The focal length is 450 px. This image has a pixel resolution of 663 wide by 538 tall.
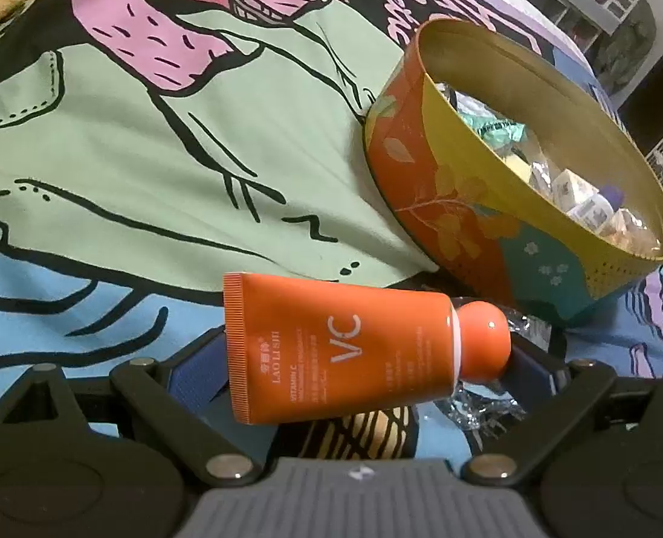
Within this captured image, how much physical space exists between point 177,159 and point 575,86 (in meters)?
0.385

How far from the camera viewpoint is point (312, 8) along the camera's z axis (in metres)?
0.381

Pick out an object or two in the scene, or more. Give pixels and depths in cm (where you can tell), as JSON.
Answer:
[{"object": "crinkled clear wrapper", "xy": [480, 402]}, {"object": "orange VC cream tube", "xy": [342, 345], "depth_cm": 11.9}, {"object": "patterned bedspread", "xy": [82, 157], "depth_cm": 20.5}, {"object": "round tin", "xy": [465, 217], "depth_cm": 24.9}]

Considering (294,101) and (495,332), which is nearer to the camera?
(495,332)

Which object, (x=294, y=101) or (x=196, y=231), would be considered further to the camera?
(x=294, y=101)

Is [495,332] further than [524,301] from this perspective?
No

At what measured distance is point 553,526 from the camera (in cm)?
4.6

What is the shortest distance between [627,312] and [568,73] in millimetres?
534

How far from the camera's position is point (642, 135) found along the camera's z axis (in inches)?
89.73

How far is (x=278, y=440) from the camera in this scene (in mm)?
169

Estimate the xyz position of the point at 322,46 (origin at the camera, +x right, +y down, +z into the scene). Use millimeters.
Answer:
(-10, -188, 349)

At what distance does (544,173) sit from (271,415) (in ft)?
1.178

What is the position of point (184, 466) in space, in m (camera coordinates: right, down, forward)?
(-0.024, 0.032, 0.066)

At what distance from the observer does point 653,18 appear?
2101 millimetres

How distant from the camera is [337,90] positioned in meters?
0.329

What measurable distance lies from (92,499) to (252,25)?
365mm

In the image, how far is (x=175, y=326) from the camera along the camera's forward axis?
0.172 m

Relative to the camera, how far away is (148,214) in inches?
7.70
